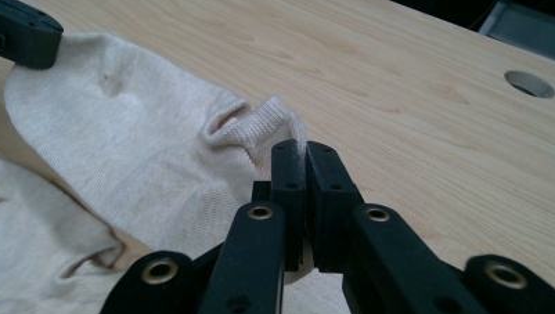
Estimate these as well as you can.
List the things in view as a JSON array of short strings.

["black gripper", "light beige sock-like fabric", "second piece of light beige fabric", "wood-grain tabletop", "round hole in the tabletop", "part of another black gripper or tool"]

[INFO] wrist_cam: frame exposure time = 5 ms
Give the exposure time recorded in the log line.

5 ms

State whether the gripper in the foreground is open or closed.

Closed

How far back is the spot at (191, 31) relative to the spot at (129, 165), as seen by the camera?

by 197 mm

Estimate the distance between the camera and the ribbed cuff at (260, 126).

About 105 mm.

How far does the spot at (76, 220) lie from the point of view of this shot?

I'd say 161 mm.

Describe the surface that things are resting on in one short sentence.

Things are resting on a light wood-grain tabletop.

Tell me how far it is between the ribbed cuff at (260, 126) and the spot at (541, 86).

approx 365 mm

